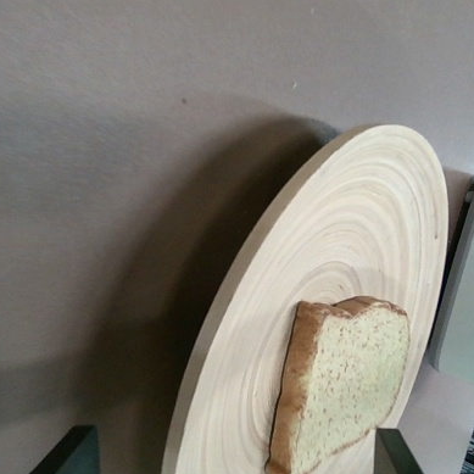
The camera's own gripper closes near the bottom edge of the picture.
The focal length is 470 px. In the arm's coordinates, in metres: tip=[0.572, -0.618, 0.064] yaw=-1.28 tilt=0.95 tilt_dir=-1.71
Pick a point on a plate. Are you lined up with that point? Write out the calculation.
Plate: pixel (361, 210)
Going straight down, the gripper lands at: (188, 426)
Offset right in the picture ≈ 0.161 m
Offset up in the picture ≈ 0.040 m
Picture right, in the arm's axes = (cos(yaw), sin(yaw)) = (cos(-1.28), sin(-1.28)) = (0.287, -0.958)
Picture up, in the arm's axes = (-sin(yaw), cos(yaw)) = (0.958, 0.287)
Move = offset right * picture right + offset up * picture up = 0.161 * (0.287, -0.958) + 0.040 * (0.958, 0.287) = (0.085, -0.143) m
Target = tip + move = (0.572, -0.618) + (0.085, -0.143) = (0.657, -0.761) m
Length of the move = sqrt(0.085^2 + (-0.143)^2) = 0.166 m
Lined up (within 0.02 m)? 0.166 >= 0.02, so no
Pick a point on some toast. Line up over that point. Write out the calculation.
Toast: pixel (347, 375)
Going straight down, the gripper lands at: (188, 426)
Offset right in the picture ≈ 0.145 m
Offset up in the picture ≈ -0.069 m, after correcting for the viewing angle (in raw pixels, the point is above the landing spot)
Picture right, in the arm's axes = (cos(yaw), sin(yaw)) = (cos(-1.28), sin(-1.28)) = (0.287, -0.958)
Picture up, in the arm's axes = (-sin(yaw), cos(yaw)) = (0.958, 0.287)
Move = offset right * picture right + offset up * picture up = 0.145 * (0.287, -0.958) + (-0.069) * (0.958, 0.287) = (-0.024, -0.159) m
Target = tip + move = (0.572, -0.618) + (-0.024, -0.159) = (0.548, -0.777) m
Length of the move = sqrt((-0.024)^2 + (-0.159)^2) = 0.161 m
Already lined up (within 0.02 m)? 0.161 >= 0.02, so no
